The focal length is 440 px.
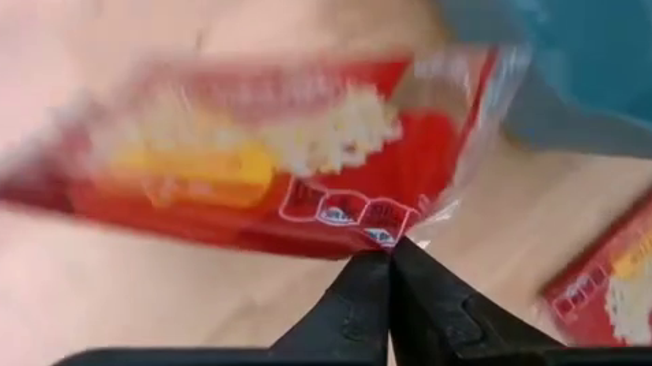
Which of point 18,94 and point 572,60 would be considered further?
point 572,60

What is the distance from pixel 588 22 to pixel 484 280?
0.588 ft

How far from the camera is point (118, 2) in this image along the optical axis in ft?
0.742

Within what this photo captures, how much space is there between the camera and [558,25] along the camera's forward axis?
0.888 ft

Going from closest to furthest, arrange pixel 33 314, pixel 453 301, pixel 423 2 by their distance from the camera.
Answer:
pixel 453 301, pixel 33 314, pixel 423 2

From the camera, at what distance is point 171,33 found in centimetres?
23.0

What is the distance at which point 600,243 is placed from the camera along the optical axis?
0.271 meters

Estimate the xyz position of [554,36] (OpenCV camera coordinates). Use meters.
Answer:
(0.144, -0.093, 0.270)

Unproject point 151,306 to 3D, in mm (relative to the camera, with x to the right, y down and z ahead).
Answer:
(-87, 62, 226)

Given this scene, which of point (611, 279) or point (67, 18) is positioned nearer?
point (67, 18)

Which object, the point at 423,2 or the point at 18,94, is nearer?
the point at 18,94

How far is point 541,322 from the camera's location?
0.267 metres

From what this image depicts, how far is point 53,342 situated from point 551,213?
0.925 feet

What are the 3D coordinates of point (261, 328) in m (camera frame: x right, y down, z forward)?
(-0.034, 0.077, 0.236)

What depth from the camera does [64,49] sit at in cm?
22.2

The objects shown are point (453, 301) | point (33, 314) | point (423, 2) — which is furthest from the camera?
point (423, 2)

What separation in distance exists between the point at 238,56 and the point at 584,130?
175 mm

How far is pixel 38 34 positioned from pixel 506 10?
22.3 cm

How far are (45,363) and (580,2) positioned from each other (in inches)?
14.33

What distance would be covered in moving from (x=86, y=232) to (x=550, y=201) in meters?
0.262

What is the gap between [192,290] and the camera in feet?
0.755

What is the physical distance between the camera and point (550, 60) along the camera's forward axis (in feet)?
0.884

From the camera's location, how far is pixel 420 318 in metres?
0.074
